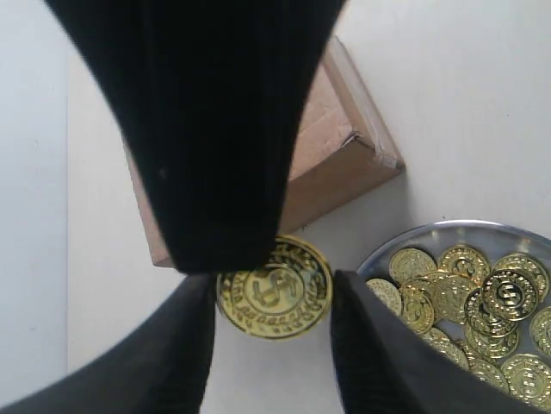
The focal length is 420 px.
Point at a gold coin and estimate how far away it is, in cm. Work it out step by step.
Location: (276, 301)
Opposite edges: (232, 322), (326, 261)
Apparent size = sqrt((326 - 232)^2 + (322 - 261)^2) = 112 px
Real size: about 3.2 cm
Distance = focal length * real size / apparent size = 420 * 3.2 / 112 = 12.0 cm
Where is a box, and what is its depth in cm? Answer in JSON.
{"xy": [345, 155], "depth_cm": 26.8}
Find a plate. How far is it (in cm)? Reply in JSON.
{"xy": [496, 239], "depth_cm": 29.4}
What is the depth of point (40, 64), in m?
0.633
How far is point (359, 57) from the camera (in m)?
0.379
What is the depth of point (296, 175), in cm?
27.4
